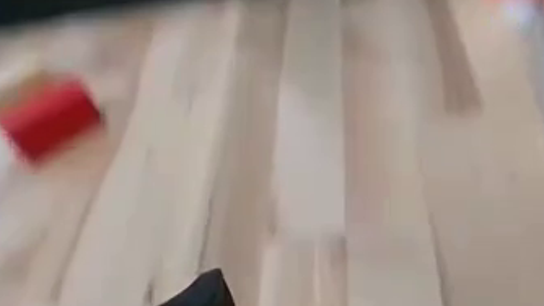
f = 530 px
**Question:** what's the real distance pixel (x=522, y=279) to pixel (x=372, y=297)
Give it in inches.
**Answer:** Roughly 3 inches

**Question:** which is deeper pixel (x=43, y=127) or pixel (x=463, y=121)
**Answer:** Pixel (x=43, y=127)

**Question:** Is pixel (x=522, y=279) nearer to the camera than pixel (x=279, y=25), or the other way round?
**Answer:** Pixel (x=522, y=279)

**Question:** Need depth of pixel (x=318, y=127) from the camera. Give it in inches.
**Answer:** Roughly 13 inches

